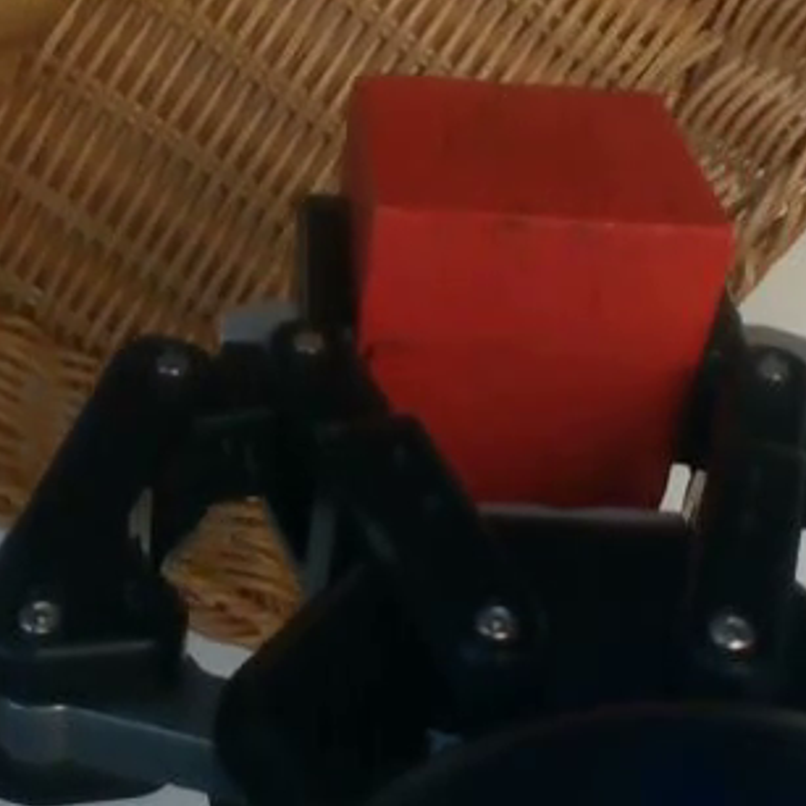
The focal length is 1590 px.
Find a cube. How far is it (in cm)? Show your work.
Position in the image: (529, 279)
Opposite edges: (353, 284), (717, 306)
Apparent span = sqrt((717 - 353)^2 + (306 - 284)^2) = 365 px
True span: about 4.4 cm
Depth = focal length * true span / apparent span = 1590 * 4.4 / 365 = 19.2 cm
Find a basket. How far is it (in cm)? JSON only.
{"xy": [69, 164], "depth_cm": 38.8}
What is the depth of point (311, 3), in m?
0.374
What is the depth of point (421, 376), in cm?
19.7
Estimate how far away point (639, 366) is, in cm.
19.6
